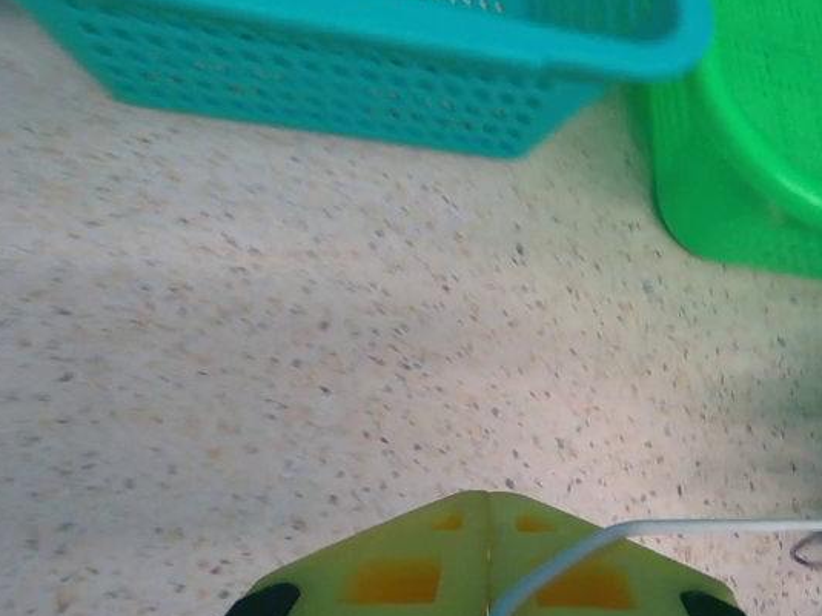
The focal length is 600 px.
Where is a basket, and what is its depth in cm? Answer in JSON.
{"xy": [461, 43], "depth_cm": 17.7}
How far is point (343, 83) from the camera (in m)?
0.226
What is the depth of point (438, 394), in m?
0.240
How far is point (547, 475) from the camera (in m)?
0.236
